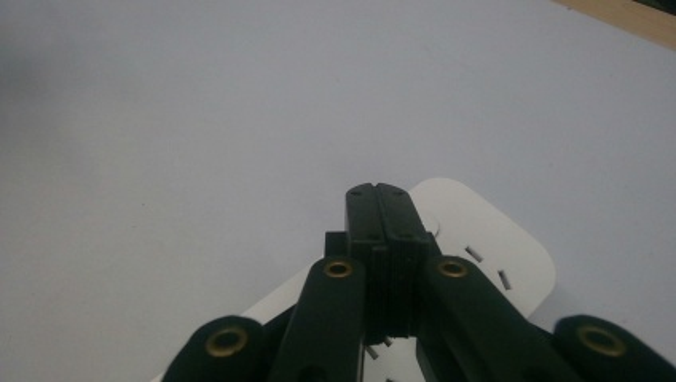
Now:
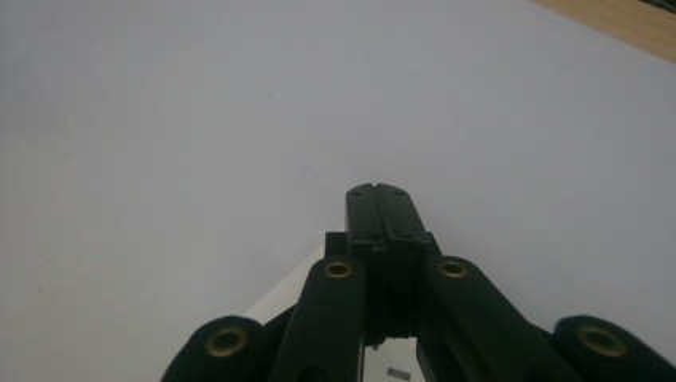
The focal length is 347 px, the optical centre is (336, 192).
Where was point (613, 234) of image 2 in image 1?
[671, 217]
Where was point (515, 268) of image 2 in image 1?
[576, 239]
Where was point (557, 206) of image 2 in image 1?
[614, 188]
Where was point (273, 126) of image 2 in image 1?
[341, 106]
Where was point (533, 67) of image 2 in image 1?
[585, 69]
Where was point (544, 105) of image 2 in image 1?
[597, 102]
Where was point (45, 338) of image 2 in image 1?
[139, 268]
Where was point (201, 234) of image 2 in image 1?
[278, 192]
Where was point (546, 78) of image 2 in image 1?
[598, 79]
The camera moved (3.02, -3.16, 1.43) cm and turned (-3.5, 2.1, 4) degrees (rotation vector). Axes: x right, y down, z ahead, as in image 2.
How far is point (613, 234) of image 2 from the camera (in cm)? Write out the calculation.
In image 1: (671, 217)
Lens distortion: small
Without the rotation = (671, 217) rotated by (3.5, -2.1, -4) degrees = (647, 173)
Parallax in y = 173 - 234 = -61 px
Pixels from centre = 173 - 192 = -19 px
Depth = (focal length * move down - pixels from centre * move ahead) / parallax = (347 * (-3.16) - (-19) * 1.43) / (-61) = (-1096.52 - (-27.17)) / (-61) = -1069.35 / (-61) = 17.5 cm
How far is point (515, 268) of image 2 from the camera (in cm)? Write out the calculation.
In image 1: (576, 239)
Lens distortion: small
Without the rotation = (576, 239) rotated by (3.5, -2.1, -4) degrees = (558, 201)
Parallax in y = 201 - 268 = -67 px
Pixels from centre = 201 - 192 = 9 px
Depth = (focal length * move down - pixels from centre * move ahead) / parallax = (347 * (-3.16) - 9 * 1.43) / (-67) = (-1096.52 - 12.87) / (-67) = -1109.39 / (-67) = 16.6 cm
